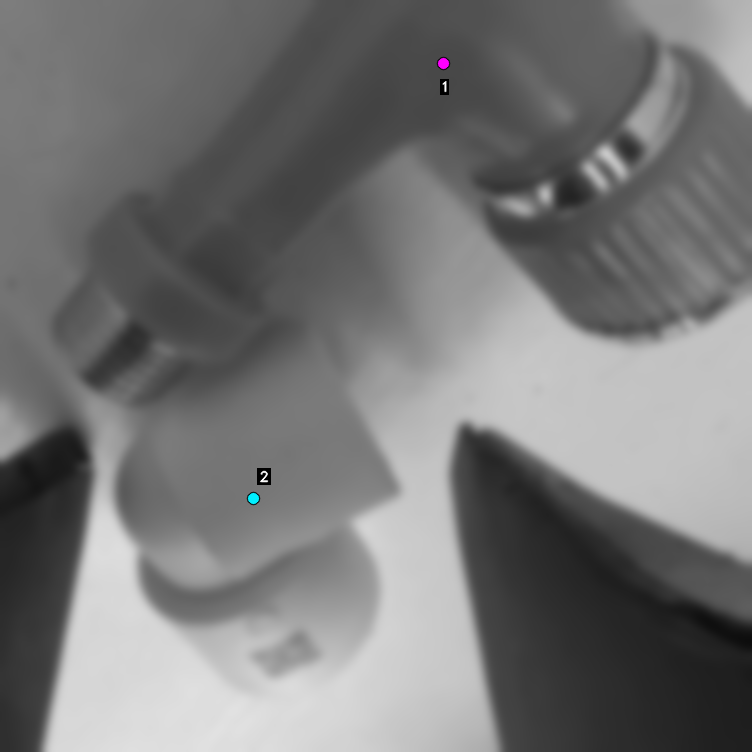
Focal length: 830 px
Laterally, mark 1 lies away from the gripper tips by 2.1 cm right.
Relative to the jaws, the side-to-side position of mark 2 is 0.2 cm left.
